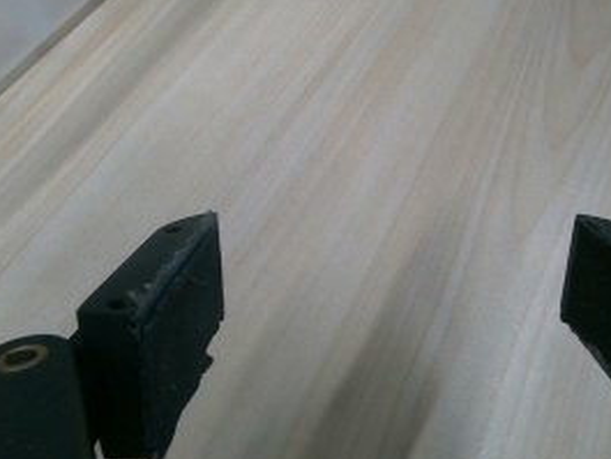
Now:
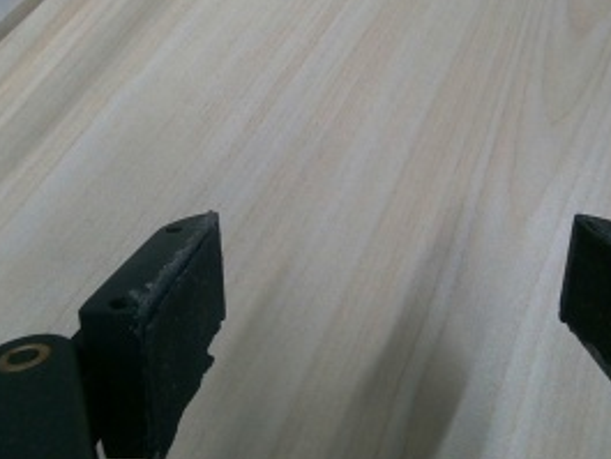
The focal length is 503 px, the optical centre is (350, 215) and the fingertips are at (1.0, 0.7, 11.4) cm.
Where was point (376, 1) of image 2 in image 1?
[390, 28]
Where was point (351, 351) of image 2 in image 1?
[359, 353]
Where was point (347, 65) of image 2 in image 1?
[361, 88]
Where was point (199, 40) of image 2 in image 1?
[225, 60]
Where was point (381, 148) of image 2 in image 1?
[391, 166]
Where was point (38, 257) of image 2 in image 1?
[72, 256]
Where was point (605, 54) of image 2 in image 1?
[603, 84]
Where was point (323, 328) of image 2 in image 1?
[334, 331]
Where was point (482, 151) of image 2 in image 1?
[485, 171]
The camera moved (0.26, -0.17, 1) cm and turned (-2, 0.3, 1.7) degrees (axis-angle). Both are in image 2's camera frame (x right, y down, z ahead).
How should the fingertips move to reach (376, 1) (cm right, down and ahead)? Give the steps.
Same point in image 1: (390, 28)
Lens distortion: small
Corrected for the turn = (390, 28) rotated by (2, -0.3, -1.7) degrees = (382, 7)
Shift in x = 382 - 376 = 6 px, too small to triangulate
Depth by eye: about 17.2 cm
Right of the camera = (x - centre x) * depth / focal length = (376 - 350) * 17.2 / 503 = 0.9 cm
Down from the camera = (y - centre y) * depth / focal length = (1 - 215) * 17.2 / 503 = -7.3 cm
Offset = (right, down, depth) - fingertips = (0.9, -7.3, 17.2) - (1.0, 0.7, 11.4) = (-0.1, -8.0, 5.8) cm
Is that point where the fingertips would close? no
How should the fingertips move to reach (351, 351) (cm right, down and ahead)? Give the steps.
Same point in image 1: (359, 353)
Lens distortion: small
Corrected for the turn = (359, 353) rotated by (2, -0.3, -1.7) degrees = (360, 334)
Shift in y = 334 - 351 = -17 px
Pixels from centre = 334 - 215 = 119 px
Depth = (focal length * move down - pixels from centre * move ahead) / shift = (503 * (-0.17) - 119 * 1) / (-17) = (-85.51 - 119) / (-17) = -204.51 / (-17) = 12.0 cm
Right of the camera = (x - centre x) * depth / focal length = (351 - 350) * 12.0 / 503 = 0.0 cm
Down from the camera = (y - centre y) * depth / focal length = (351 - 215) * 12.0 / 503 = 3.2 cm
Offset = (right, down, depth) - fingertips = (0.0, 3.2, 12.0) - (1.0, 0.7, 11.4) = (-1.0, 2.5, 0.6) cm
Is that point where the fingertips would close? no
